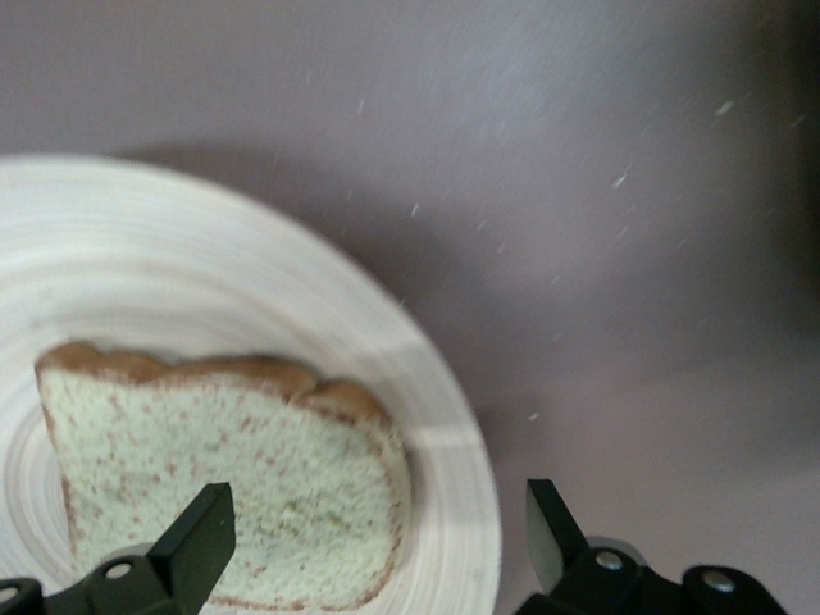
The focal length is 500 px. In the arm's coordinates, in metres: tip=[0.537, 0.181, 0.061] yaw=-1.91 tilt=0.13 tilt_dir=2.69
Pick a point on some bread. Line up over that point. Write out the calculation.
Bread: pixel (309, 451)
Going straight down, the gripper lands at: (384, 456)
Error right in the image ~ -0.028 m
Error up in the image ~ 0.001 m
Image right, in the arm's axes = (cos(yaw), sin(yaw)) = (cos(-1.91), sin(-1.91)) = (-0.333, -0.943)
Image up, in the arm's axes = (-sin(yaw), cos(yaw)) = (0.943, -0.333)
Move = error right * image right + error up * image up = -0.028 * (-0.333, -0.943) + 0.001 * (0.943, -0.333) = (0.010, 0.026) m
Target = tip + move = (0.537, 0.181) + (0.010, 0.026) = (0.547, 0.207) m
Length of the move = sqrt(0.010**2 + 0.026**2) = 0.028 m
Already lined up (within 0.02 m)? 0.028 >= 0.02, so no
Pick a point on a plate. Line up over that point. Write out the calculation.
Plate: pixel (151, 259)
Going straight down, the gripper lands at: (384, 456)
Error right in the image ~ -0.080 m
Error up in the image ~ 0.074 m
Image right, in the arm's axes = (cos(yaw), sin(yaw)) = (cos(-1.91), sin(-1.91)) = (-0.333, -0.943)
Image up, in the arm's axes = (-sin(yaw), cos(yaw)) = (0.943, -0.333)
Move = error right * image right + error up * image up = -0.080 * (-0.333, -0.943) + 0.074 * (0.943, -0.333) = (0.096, 0.051) m
Target = tip + move = (0.537, 0.181) + (0.096, 0.051) = (0.633, 0.232) m
Length of the move = sqrt(0.096**2 + 0.051**2) = 0.109 m
Already lined up (within 0.02 m)? 0.109 >= 0.02, so no
